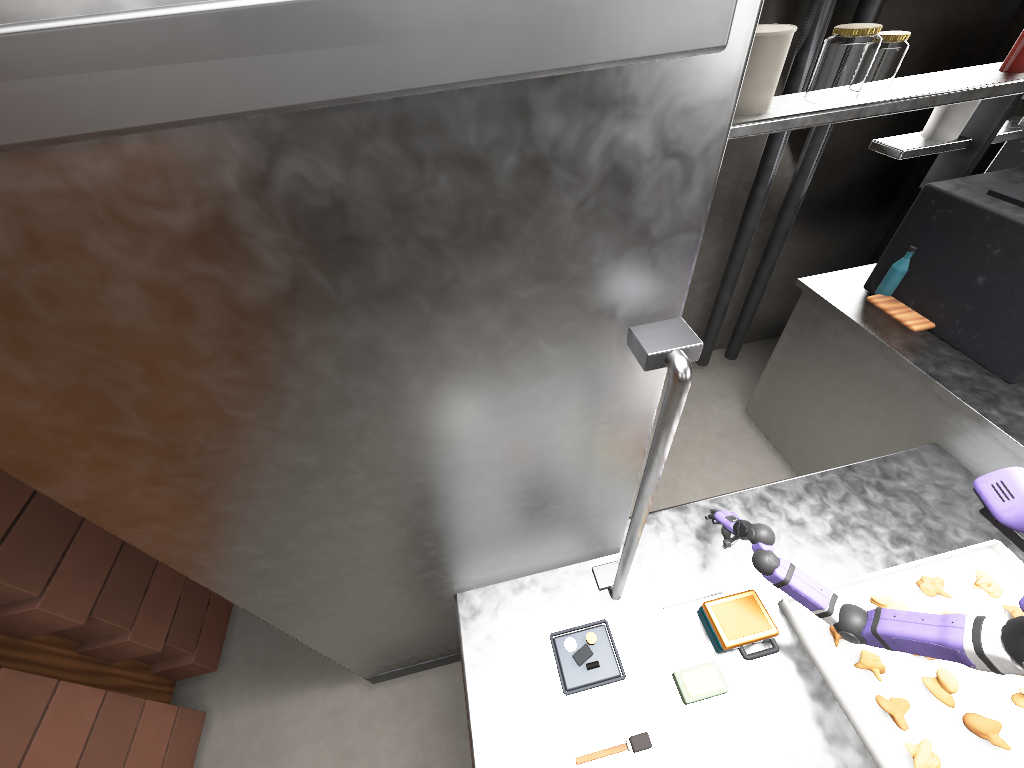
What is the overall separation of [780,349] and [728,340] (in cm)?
93.4

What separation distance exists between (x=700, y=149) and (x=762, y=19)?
2.156m

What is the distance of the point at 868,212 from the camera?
112.13 inches

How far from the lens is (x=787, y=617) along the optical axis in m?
1.353

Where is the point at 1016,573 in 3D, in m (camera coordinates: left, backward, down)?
(-1.697, -1.395, 0.637)

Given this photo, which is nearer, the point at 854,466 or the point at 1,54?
the point at 1,54

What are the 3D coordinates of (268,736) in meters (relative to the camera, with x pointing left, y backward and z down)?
(1.135, -1.933, 1.643)

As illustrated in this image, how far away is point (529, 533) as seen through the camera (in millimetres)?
1285

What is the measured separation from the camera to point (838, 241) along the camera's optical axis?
297.0 cm

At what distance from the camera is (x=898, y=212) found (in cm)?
289.6

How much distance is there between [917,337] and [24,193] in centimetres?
278.0

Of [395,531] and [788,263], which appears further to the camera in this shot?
[788,263]

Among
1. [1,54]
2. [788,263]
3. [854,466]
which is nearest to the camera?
[1,54]

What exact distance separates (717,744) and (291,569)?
50.59 inches

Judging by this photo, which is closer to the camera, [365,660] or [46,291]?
[46,291]

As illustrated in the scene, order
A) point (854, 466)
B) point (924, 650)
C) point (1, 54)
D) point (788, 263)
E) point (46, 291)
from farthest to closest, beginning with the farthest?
point (788, 263) > point (854, 466) > point (924, 650) > point (46, 291) > point (1, 54)

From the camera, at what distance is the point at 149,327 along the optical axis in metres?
0.582

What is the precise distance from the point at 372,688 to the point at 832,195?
3.930 metres

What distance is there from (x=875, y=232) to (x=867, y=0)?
166.7 cm

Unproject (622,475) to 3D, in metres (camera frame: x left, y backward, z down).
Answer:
(-0.307, -1.154, 0.255)

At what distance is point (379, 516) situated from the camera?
3.414ft

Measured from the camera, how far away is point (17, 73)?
374 millimetres

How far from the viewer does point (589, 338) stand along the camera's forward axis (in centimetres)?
77.1
